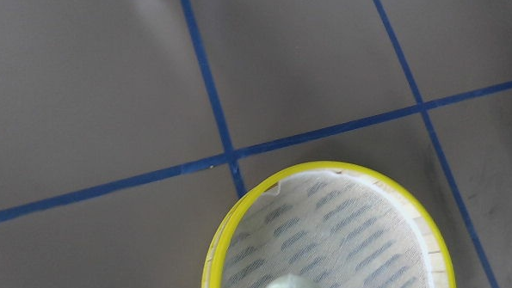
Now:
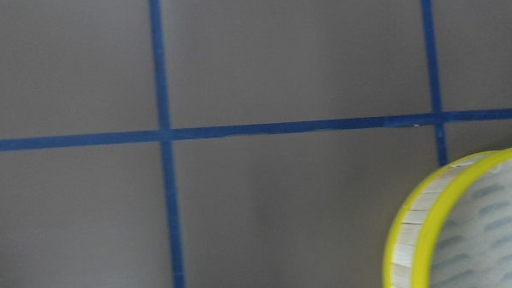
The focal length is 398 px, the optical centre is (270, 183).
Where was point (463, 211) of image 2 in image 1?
[261, 234]
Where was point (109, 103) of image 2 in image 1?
out of view
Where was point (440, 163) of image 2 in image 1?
[239, 195]
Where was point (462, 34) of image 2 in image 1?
[237, 82]
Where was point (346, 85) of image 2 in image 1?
[138, 143]
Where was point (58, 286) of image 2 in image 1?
out of view
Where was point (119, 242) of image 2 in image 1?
out of view
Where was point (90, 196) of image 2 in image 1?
out of view
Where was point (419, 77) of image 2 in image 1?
[206, 124]
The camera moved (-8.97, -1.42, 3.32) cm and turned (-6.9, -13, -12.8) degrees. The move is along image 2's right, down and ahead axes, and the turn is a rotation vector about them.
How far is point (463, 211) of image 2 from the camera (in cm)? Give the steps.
Same point in image 1: (261, 234)
Lens distortion: small
Corrected for the turn = (261, 234) rotated by (6.9, 13, 12.8) degrees = (346, 193)
Shift in x = 346 - 463 = -117 px
Pixels from centre = 346 - 270 = 76 px
Depth = (focal length × move right - pixels from centre × move ahead) / shift = (398 × (-8.97) - 76 × 3.32) / (-117) = (-3570.06 - 252.32) / (-117) = -3822.38 / (-117) = 32.7 cm
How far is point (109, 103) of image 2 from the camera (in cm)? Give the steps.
Same point in image 1: out of view, so can't triangulate
Depth ≈ 33.4 cm
